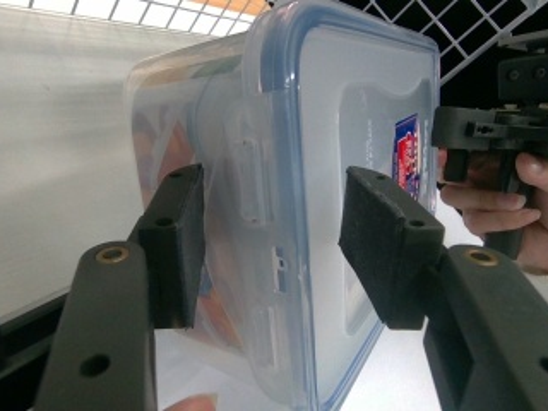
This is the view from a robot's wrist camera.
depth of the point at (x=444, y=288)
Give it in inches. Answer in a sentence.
The point at (x=444, y=288) lies at roughly 2.9 inches from the camera.
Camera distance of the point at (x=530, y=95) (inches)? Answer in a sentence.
The point at (x=530, y=95) appears at a camera distance of 10.6 inches.
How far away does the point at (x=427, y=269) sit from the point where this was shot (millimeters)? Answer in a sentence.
Measured from the camera, the point at (x=427, y=269) is 81 millimeters away.
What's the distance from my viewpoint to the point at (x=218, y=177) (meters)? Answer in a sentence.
The camera sees the point at (x=218, y=177) at a depth of 0.115 meters.
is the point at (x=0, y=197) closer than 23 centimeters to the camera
Yes
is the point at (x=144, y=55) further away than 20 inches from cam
No
